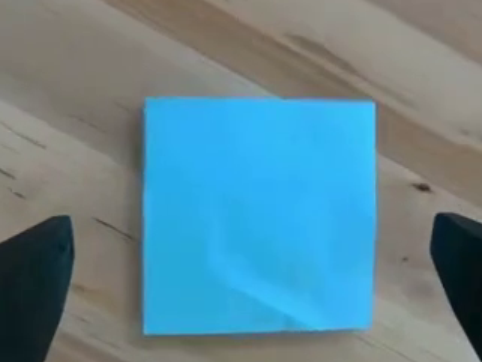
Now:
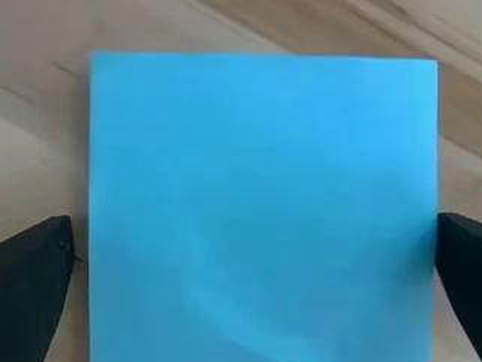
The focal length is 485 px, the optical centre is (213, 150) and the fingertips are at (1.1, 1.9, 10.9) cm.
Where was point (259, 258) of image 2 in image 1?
[258, 236]
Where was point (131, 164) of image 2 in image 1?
[172, 172]
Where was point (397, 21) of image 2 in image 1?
[349, 75]
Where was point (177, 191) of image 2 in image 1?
[203, 191]
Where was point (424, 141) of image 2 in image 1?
[367, 158]
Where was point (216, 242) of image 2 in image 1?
[230, 225]
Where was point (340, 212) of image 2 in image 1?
[311, 205]
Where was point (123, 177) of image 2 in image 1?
[167, 181]
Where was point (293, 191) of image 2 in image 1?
[280, 191]
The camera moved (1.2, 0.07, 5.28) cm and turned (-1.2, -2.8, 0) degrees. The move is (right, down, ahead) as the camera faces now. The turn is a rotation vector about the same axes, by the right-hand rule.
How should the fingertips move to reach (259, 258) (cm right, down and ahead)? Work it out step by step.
In image 1: (258, 236)
Lens distortion: small
With the camera's turn undone = (258, 236) rotated by (1.2, 2.8, 0) degrees = (282, 226)
Disparity in y = 226 - 258 = -32 px
Pixels from centre = 226 - 150 = 76 px
Depth = (focal length · move down - pixels from centre · move ahead) / disparity = (485 · 0.07 - 76 · 5.28) / (-32) = (33.95 - 401.28) / (-32) = -367.33 / (-32) = 11.5 cm
Right of the camera = (x - centre x) · depth / focal length = (259 - 213) · 11.5 / 485 = 1.1 cm
Down from the camera = (y - centre y) · depth / focal length = (258 - 150) · 11.5 / 485 = 2.6 cm
From the fingertips = (right, down, depth) - fingertips = (1.1, 2.6, 11.5) - (1.1, 1.9, 10.9) = (0.0, 0.7, 0.6) cm
Between the fingers? yes
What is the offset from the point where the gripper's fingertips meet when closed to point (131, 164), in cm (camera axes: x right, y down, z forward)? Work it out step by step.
In image 1: (172, 172)
Lens distortion: small
With the camera's turn undone = (172, 172) rotated by (1.2, 2.8, 0) degrees = (196, 162)
Disparity in x = 196 - 131 = 65 px
Pixels from centre = 196 - 213 = -17 px
Depth = (focal length · move right - pixels from centre · move ahead) / disparity = (485 · 1.2 - (-17) · 5.28) / 65 = (582 - (-89.76)) / 65 = 671.76 / 65 = 10.3 cm
Right of the camera = (x - centre x) · depth / focal length = (131 - 213) · 10.3 / 485 = -1.7 cm
Down from the camera = (y - centre y) · depth / focal length = (164 - 150) · 10.3 / 485 = 0.3 cm
From the fingertips = (right, down, depth) - fingertips = (-1.7, 0.3, 10.3) - (1.1, 1.9, 10.9) = (-2.8, -1.6, -0.6) cm
Between the fingers? maybe
